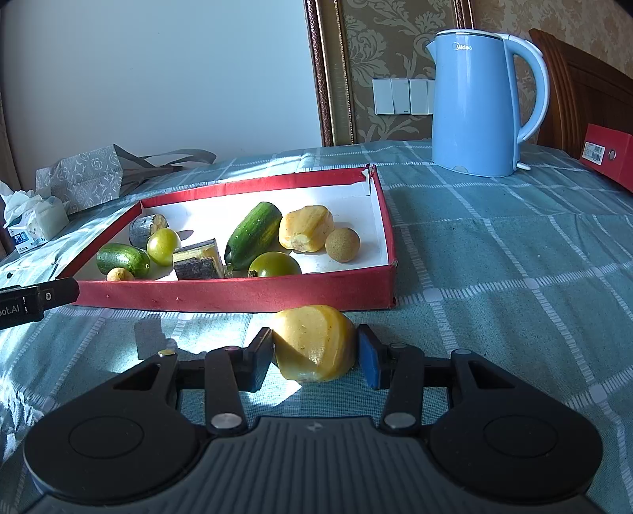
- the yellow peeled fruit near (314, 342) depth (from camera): 127 mm
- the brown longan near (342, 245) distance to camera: 223 mm
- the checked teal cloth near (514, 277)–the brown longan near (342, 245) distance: 142 mm
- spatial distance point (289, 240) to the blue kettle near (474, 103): 350 mm
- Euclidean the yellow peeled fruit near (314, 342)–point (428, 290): 109 mm
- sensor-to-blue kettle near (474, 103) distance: 343 mm
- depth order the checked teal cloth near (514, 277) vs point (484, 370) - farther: the checked teal cloth near (514, 277)
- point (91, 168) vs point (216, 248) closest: point (216, 248)
